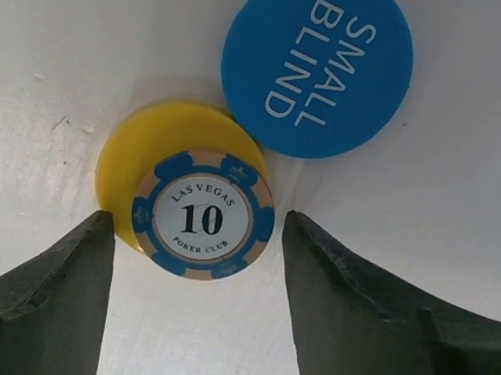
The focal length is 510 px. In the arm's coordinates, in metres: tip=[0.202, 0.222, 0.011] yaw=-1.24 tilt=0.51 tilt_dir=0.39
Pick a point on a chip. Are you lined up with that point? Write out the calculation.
Chip: at (202, 208)
Spot straight below the gripper: (199, 219)
Gap right in the picture ≈ 0.001 m
Gap up in the picture ≈ 0.008 m
Picture right, in the arm's axes = (cos(yaw), sin(yaw)) = (cos(-1.24), sin(-1.24)) = (0.325, -0.946)
Picture up, in the arm's axes = (-sin(yaw), cos(yaw)) = (0.946, 0.325)
Move = gap right · picture right + gap up · picture up = 0.001 · (0.325, -0.946) + 0.008 · (0.946, 0.325) = (0.008, 0.002) m
New position = tip + move = (0.202, 0.222) + (0.008, 0.002) = (0.210, 0.224) m
Distance to move = √(0.008² + 0.002²) = 0.008 m
Lined up (within 0.02 m)? 0.008 < 0.02, so yes
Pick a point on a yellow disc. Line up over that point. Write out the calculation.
Yellow disc: at (173, 126)
Spot straight below the gripper: (199, 219)
Gap right in the picture ≈ -0.007 m
Gap up in the picture ≈ 0.028 m
Picture right, in the arm's axes = (cos(yaw), sin(yaw)) = (cos(-1.24), sin(-1.24)) = (0.325, -0.946)
Picture up, in the arm's axes = (-sin(yaw), cos(yaw)) = (0.946, 0.325)
Move = gap right · picture right + gap up · picture up = -0.007 · (0.325, -0.946) + 0.028 · (0.946, 0.325) = (0.024, 0.016) m
New position = tip + move = (0.202, 0.222) + (0.024, 0.016) = (0.226, 0.238) m
Distance to move = √(0.024² + 0.016²) = 0.029 m
Already lined up (within 0.02 m)? 0.029 ≥ 0.02, so no
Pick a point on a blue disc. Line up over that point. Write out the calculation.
Blue disc: at (316, 60)
Spot straight below the gripper: (199, 219)
Gap right in the picture ≈ 0.031 m
Gap up in the picture ≈ 0.047 m
Picture right, in the arm's axes = (cos(yaw), sin(yaw)) = (cos(-1.24), sin(-1.24)) = (0.325, -0.946)
Picture up, in the arm's axes = (-sin(yaw), cos(yaw)) = (0.946, 0.325)
Move = gap right · picture right + gap up · picture up = 0.031 · (0.325, -0.946) + 0.047 · (0.946, 0.325) = (0.055, -0.014) m
New position = tip + move = (0.202, 0.222) + (0.055, -0.014) = (0.257, 0.208) m
Distance to move = √(0.055² + (-0.014)²) = 0.057 m
Already lined up (within 0.02 m)? 0.057 ≥ 0.02, so no
